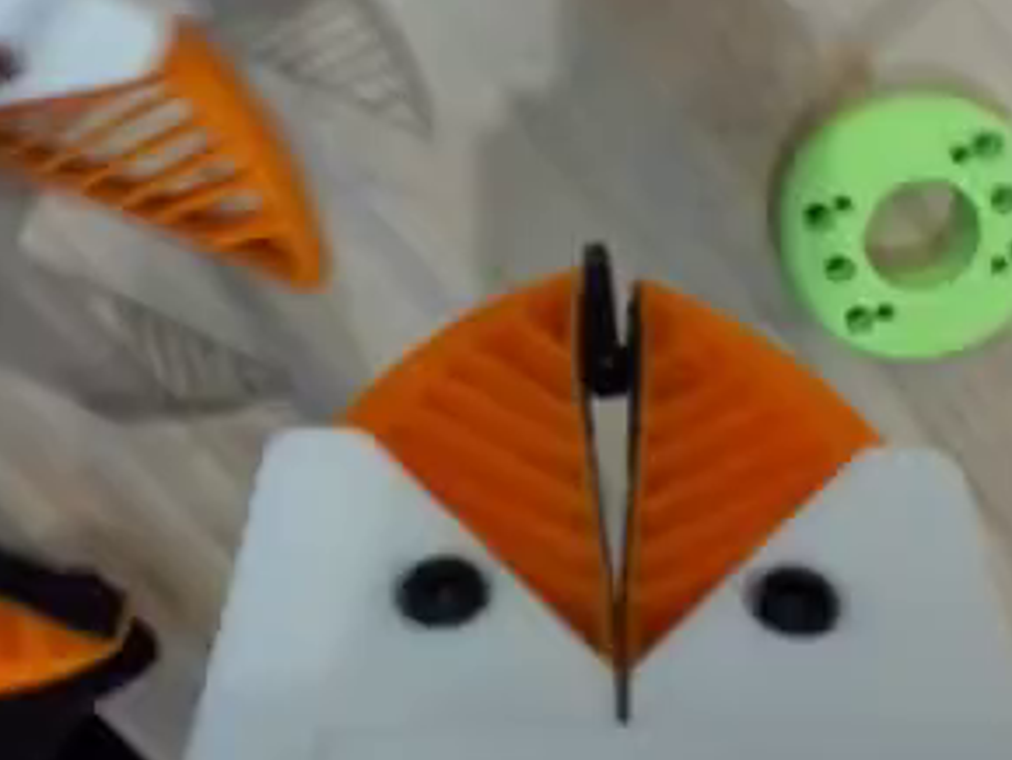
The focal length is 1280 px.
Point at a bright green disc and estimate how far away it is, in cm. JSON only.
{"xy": [915, 309], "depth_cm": 42.2}
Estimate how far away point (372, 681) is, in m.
0.129
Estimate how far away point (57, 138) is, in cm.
24.2
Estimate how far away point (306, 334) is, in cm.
43.9
